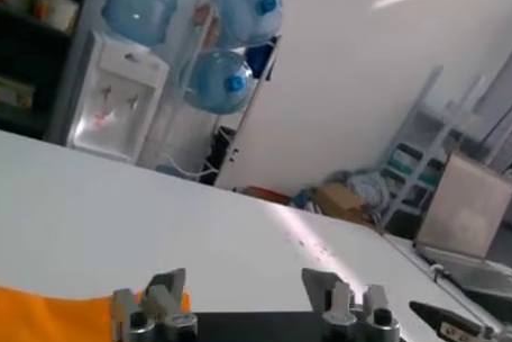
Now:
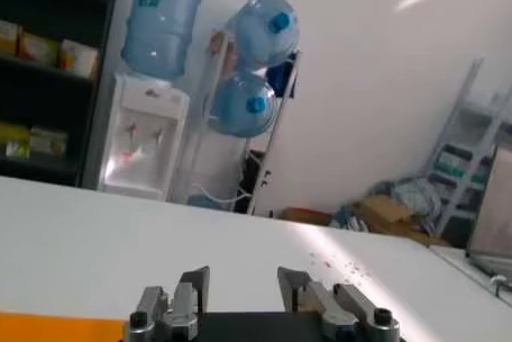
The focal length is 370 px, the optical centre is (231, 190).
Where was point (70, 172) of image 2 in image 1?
[36, 128]
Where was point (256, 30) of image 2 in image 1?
[241, 9]
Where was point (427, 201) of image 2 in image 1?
[377, 194]
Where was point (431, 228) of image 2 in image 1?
[378, 219]
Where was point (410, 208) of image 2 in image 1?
[362, 198]
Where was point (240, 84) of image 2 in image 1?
[220, 61]
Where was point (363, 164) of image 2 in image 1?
[324, 153]
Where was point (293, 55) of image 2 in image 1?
[274, 39]
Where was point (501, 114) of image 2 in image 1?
[451, 121]
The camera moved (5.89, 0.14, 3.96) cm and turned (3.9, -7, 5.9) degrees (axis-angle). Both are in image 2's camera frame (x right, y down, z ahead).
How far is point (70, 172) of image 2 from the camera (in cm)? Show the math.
In image 1: (36, 128)
Lens distortion: small
Corrected for the turn = (36, 128) rotated by (-3.9, 7, -5.9) degrees = (88, 173)
Disparity in x = 88 - 70 = 18 px
Pixels from centre = 88 - 231 = -143 px
Depth = (focal length × move right - pixels from centre × move ahead) / disparity = (370 × 5.89 - (-143) × 3.96) / 18 = (2179.3 - (-566.28)) / 18 = 2745.58 / 18 = 152.5 cm
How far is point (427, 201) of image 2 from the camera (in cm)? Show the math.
In image 1: (377, 194)
Lens distortion: small
Corrected for the turn = (377, 194) rotated by (-3.9, 7, -5.9) degrees = (433, 202)
Disparity in x = 433 - 427 = 6 px, too small to triangulate
Depth by eye ≈ 230.6 cm
